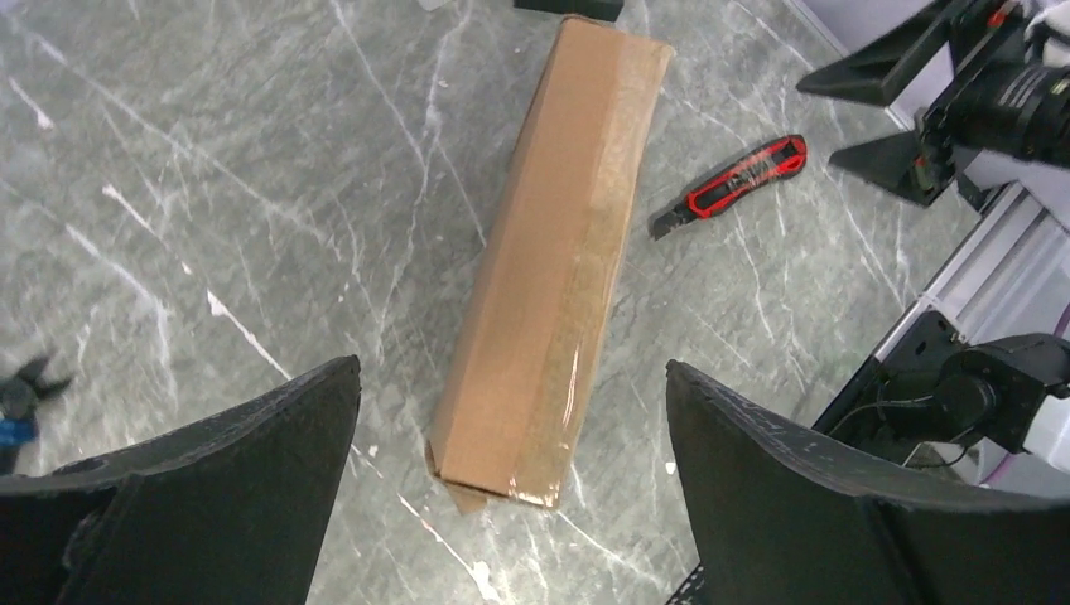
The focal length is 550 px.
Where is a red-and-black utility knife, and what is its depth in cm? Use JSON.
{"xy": [770, 163], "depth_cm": 50.4}
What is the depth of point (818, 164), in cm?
53.5
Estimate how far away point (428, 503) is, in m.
0.421
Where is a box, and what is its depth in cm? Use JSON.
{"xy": [510, 410], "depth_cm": 26.1}
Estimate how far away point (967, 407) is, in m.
0.392
